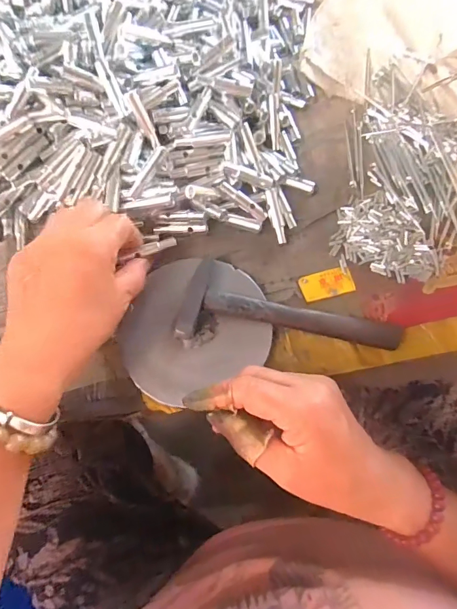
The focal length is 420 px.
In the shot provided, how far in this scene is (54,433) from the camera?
291 mm

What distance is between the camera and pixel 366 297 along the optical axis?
0.36 meters

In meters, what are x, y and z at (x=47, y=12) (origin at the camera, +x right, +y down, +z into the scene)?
(-0.173, -0.280, 0.399)

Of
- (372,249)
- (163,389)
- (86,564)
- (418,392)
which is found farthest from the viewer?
(418,392)

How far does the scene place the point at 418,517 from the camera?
27.8 centimetres

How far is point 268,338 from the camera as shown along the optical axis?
33.9 cm

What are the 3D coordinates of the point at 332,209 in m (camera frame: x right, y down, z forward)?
(0.097, -0.089, 0.390)

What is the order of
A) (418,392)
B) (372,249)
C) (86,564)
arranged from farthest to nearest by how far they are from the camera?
(418,392) > (86,564) > (372,249)

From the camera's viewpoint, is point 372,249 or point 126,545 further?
point 126,545

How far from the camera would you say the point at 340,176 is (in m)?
0.40

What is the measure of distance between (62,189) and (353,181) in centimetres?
26.8

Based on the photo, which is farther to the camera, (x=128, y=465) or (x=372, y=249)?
(x=128, y=465)

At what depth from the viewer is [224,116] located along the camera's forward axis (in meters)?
0.37

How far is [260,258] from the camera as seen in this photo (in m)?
0.38

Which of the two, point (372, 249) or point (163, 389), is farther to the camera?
point (372, 249)

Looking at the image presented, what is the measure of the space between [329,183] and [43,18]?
0.31 meters

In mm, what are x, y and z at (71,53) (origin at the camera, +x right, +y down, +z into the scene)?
(-135, -216, 357)

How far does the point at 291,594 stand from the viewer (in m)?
0.29

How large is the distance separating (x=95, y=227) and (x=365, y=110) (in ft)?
0.99

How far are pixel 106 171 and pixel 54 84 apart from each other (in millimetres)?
84

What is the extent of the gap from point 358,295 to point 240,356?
115 millimetres

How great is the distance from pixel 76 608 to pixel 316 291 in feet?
1.28

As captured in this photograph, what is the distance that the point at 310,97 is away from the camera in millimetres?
436
